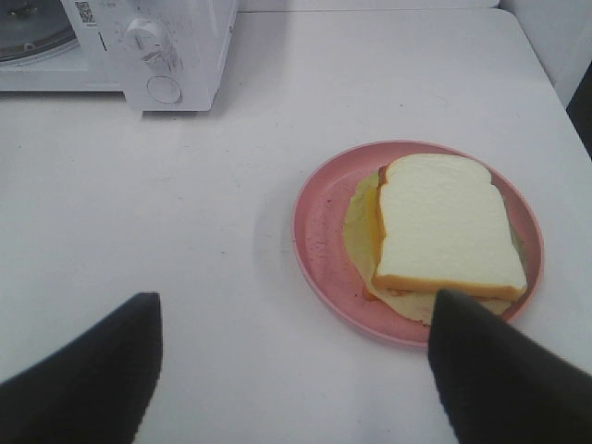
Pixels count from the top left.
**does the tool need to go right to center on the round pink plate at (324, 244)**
Yes

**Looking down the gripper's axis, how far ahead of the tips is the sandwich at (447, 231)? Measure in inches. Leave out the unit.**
9

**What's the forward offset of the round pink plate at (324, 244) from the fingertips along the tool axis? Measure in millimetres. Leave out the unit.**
276

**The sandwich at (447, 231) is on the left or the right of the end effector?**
right

